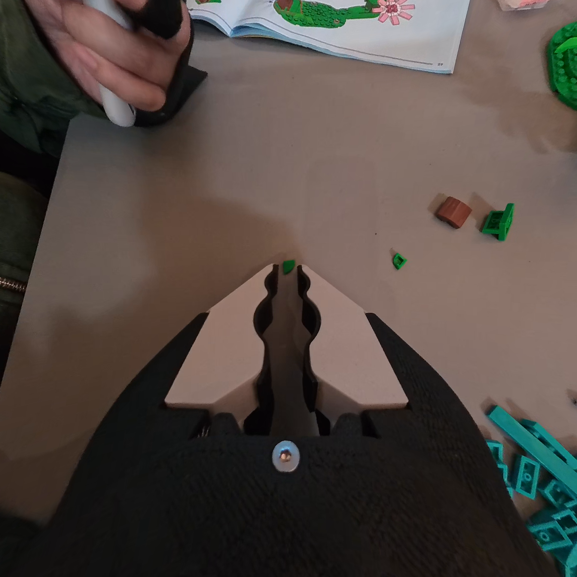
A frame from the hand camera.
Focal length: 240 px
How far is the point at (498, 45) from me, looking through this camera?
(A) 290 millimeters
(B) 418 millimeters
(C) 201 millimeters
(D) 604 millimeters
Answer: C
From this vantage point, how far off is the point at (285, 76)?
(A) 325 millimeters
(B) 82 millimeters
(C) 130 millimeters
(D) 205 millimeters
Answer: D
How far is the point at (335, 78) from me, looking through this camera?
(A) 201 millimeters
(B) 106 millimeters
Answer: A
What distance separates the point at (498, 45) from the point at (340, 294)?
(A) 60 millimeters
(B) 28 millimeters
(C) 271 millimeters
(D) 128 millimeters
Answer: C
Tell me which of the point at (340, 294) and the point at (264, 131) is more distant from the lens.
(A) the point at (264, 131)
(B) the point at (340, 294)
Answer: A
